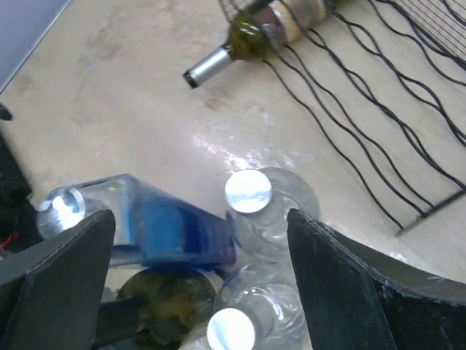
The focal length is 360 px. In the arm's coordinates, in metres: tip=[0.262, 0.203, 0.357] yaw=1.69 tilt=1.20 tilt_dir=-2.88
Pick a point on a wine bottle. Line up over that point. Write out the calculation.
Wine bottle: at (291, 2)
Spot straight below the gripper: (275, 275)
Offset right in the image ≈ 0.043 m
Offset up in the image ≈ 0.340 m
Image right, in the arm's axes = (cos(yaw), sin(yaw)) = (cos(1.69), sin(1.69)) = (-0.119, 0.993)
Image up, in the arm's axes = (-sin(yaw), cos(yaw)) = (-0.993, -0.119)
Move = offset right × image right + offset up × image up = 0.043 × (-0.119, 0.993) + 0.340 × (-0.993, -0.119) = (-0.343, 0.002) m
New position = tip + move = (0.262, 0.203) + (-0.343, 0.002) = (-0.081, 0.205) m
Distance to move = √((-0.343)² + 0.002²) = 0.343 m
Lined up already (within 0.02 m)? 0.343 ≥ 0.02, so no
